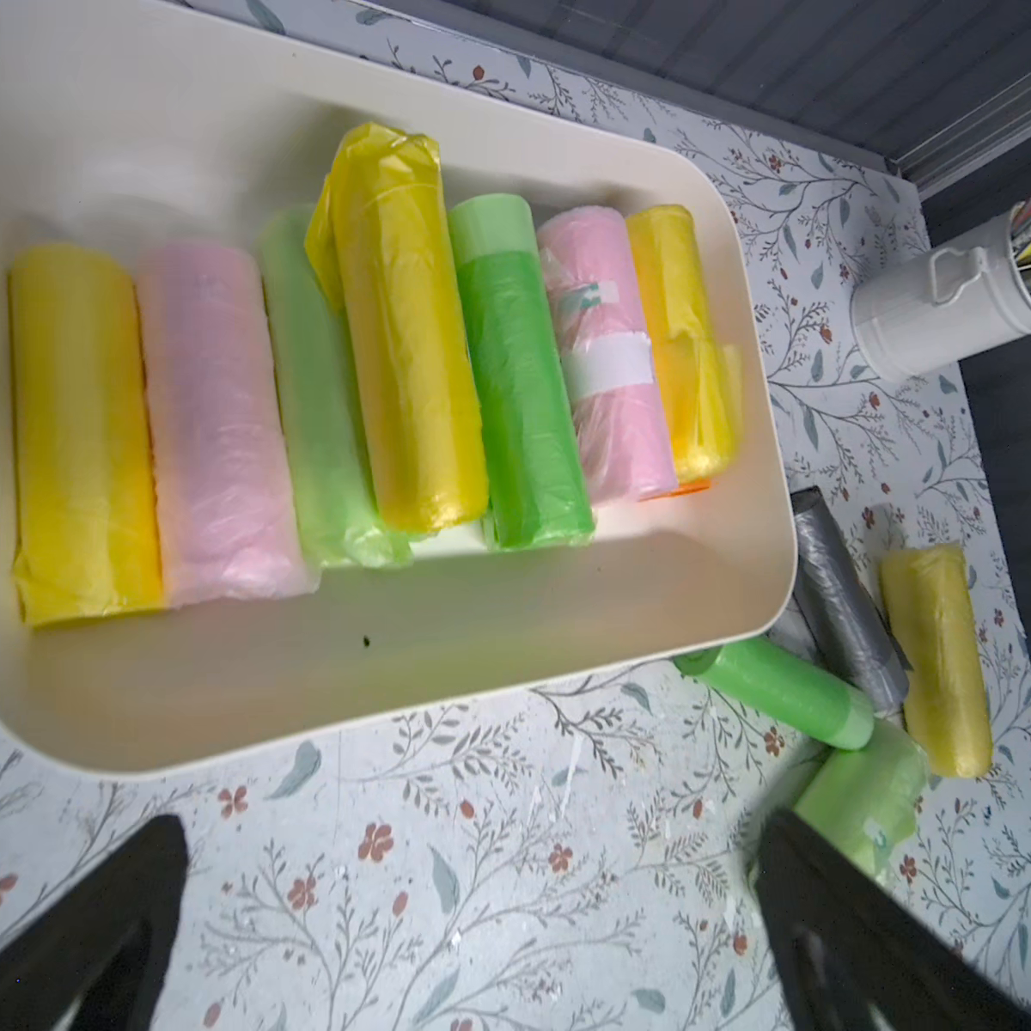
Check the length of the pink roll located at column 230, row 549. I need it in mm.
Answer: 134 millimetres
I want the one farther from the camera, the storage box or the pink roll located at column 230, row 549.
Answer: the storage box
